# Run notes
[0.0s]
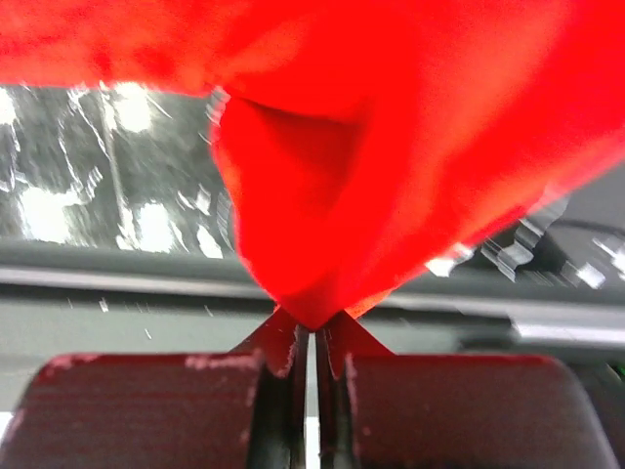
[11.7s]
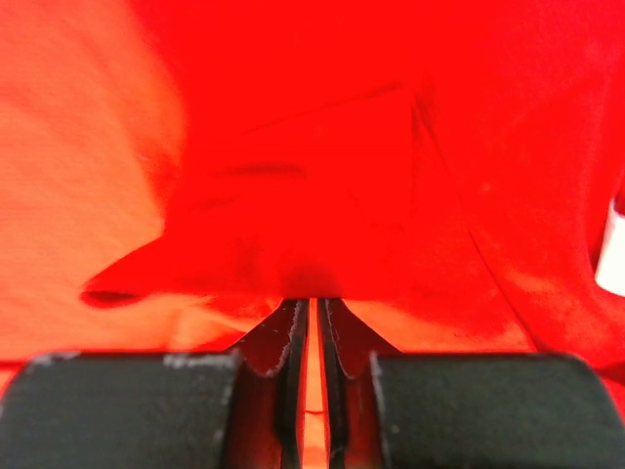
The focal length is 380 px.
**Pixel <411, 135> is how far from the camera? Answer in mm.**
I'd say 119 mm.

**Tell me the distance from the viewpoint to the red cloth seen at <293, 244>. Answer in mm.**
Approximately 145 mm.

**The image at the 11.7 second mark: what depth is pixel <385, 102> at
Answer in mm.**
Looks like 114 mm.

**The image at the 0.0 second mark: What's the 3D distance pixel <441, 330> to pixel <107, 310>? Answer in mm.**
About 178 mm apart.

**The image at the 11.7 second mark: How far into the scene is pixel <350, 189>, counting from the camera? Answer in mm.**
I'd say 131 mm.

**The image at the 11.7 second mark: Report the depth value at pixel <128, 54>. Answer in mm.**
I'd estimate 114 mm.

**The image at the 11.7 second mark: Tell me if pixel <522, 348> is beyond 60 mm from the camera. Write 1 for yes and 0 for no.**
1

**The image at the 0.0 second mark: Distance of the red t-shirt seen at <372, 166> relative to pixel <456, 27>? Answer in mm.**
They're about 44 mm apart.

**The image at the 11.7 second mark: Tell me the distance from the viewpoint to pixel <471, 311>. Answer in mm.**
Its depth is about 152 mm.

